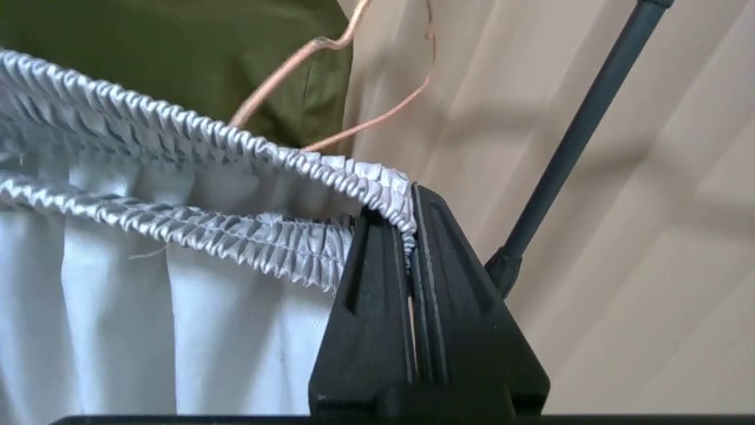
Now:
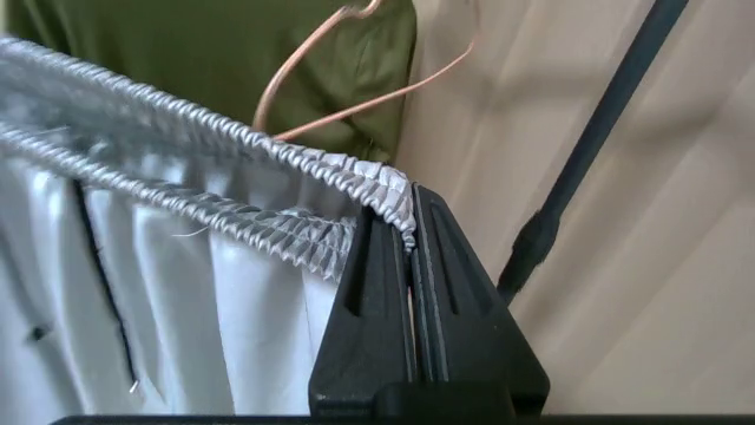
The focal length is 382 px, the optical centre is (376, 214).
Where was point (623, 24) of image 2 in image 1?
[565, 67]
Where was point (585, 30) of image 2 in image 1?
[532, 70]
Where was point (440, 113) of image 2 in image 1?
[394, 145]
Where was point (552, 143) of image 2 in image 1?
[503, 176]
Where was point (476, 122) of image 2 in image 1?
[429, 154]
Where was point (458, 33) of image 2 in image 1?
[412, 67]
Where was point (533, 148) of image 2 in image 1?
[485, 180]
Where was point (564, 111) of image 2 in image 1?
[513, 146]
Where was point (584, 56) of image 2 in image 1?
[531, 94]
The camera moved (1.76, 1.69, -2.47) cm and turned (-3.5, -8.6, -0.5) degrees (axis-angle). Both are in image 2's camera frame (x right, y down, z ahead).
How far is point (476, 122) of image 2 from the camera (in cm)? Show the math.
Same point in image 1: (429, 154)
Lens distortion: small
Without the rotation = (429, 154) rotated by (3.5, 8.6, 0.5) degrees = (491, 128)
Parallax in x = 491 - 476 = 15 px
Pixels from centre = 491 - 376 = 115 px
Depth = (focal length * move right - pixels from centre * move ahead) / parallax = (382 * 1.76 - 115 * (-2.47)) / 15 = (672.32 - (-284.05)) / 15 = 956.37 / 15 = 63.8 cm
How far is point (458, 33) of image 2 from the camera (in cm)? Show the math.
Same point in image 1: (412, 67)
Lens distortion: small
Without the rotation = (412, 67) rotated by (3.5, 8.6, 0.5) degrees = (474, 36)
Parallax in x = 474 - 458 = 16 px
Pixels from centre = 474 - 376 = 98 px
Depth = (focal length * move right - pixels from centre * move ahead) / parallax = (382 * 1.76 - 98 * (-2.47)) / 16 = (672.32 - (-242.06)) / 16 = 914.38 / 16 = 57.1 cm
